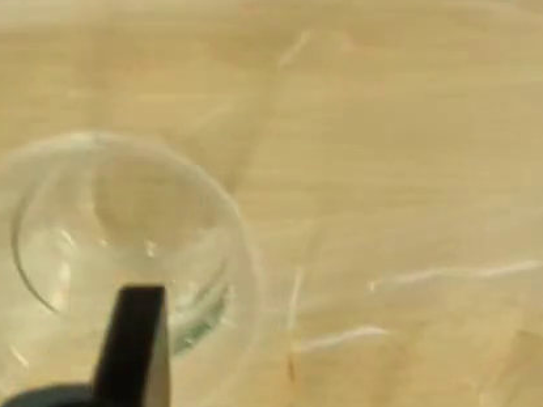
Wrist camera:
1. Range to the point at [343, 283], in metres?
0.386 metres
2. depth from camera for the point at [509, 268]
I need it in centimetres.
38.0 centimetres
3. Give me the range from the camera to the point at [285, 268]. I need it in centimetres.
38.5 centimetres
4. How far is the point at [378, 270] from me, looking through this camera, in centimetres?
38.4 centimetres
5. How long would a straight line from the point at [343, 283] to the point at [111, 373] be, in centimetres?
26.3 centimetres
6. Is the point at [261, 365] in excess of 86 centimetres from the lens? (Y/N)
N
